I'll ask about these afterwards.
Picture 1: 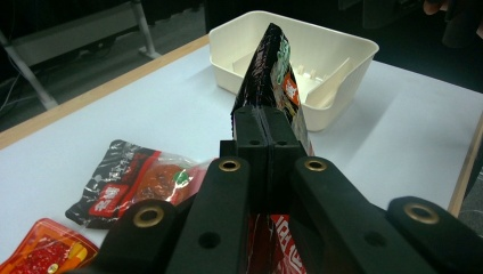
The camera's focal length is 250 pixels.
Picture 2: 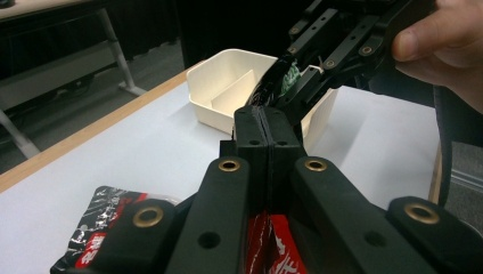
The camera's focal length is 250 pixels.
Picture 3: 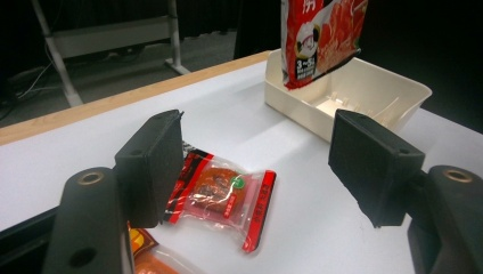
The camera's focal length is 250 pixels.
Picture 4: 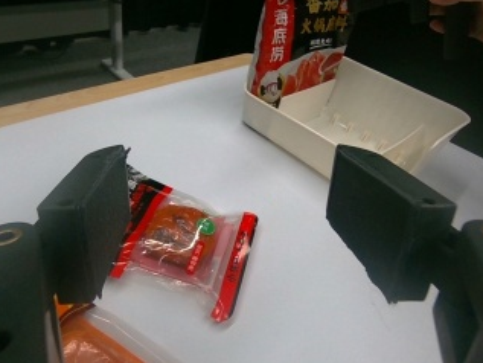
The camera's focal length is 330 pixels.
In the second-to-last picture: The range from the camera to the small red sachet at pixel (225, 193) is 28 centimeters.
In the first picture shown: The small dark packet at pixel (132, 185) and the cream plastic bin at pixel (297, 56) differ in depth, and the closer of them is the small dark packet.
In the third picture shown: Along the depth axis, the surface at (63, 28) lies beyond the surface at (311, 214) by 132 centimeters.
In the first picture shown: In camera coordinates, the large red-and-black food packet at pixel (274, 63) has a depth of 15 centimeters.
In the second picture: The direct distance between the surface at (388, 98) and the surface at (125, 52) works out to 232 centimeters.
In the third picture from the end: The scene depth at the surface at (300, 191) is 7 centimeters.
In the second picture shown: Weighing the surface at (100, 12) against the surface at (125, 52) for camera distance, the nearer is the surface at (100, 12).
